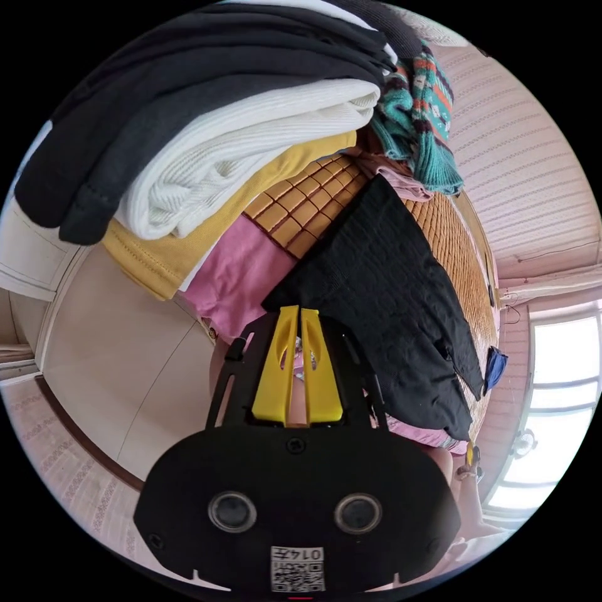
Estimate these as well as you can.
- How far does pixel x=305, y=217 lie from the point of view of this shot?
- 22.2cm.
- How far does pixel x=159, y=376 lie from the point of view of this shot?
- 51.9cm.
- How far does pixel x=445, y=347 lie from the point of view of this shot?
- 32.5cm.
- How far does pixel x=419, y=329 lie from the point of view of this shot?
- 28.2cm.
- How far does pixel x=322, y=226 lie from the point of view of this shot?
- 23.1cm.
